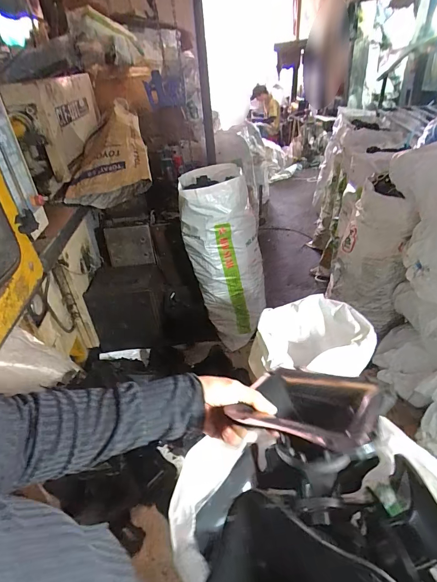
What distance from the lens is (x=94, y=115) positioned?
2.457 m

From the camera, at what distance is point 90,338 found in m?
1.827

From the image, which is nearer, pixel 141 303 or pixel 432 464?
pixel 432 464

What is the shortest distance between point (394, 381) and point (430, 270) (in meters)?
0.558

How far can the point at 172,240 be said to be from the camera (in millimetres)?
1922

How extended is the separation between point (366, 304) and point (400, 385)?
15.52 inches

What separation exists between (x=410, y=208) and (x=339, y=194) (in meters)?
1.058

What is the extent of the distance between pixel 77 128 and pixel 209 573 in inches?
104.84

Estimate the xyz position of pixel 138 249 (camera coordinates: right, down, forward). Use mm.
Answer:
(-442, -230, 1844)

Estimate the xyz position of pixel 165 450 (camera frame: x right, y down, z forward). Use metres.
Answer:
(-0.225, 0.682, 1.432)

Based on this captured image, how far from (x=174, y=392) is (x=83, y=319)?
4.801 feet

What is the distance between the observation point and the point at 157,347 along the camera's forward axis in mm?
1899

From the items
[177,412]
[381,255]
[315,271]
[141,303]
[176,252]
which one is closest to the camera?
[177,412]

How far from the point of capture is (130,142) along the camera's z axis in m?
1.910

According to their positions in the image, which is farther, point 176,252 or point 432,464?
point 176,252

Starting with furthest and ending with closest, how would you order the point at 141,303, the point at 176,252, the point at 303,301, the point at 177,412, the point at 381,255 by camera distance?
the point at 176,252
the point at 141,303
the point at 381,255
the point at 303,301
the point at 177,412

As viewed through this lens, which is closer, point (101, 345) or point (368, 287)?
point (368, 287)

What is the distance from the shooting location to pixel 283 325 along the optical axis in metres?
1.150

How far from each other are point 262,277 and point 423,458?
144.3 cm

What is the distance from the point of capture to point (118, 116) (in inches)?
87.03

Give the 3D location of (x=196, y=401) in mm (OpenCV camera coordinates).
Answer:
(-29, 145, 442)

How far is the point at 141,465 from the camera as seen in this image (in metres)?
1.405

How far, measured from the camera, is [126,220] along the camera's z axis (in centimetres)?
212.1
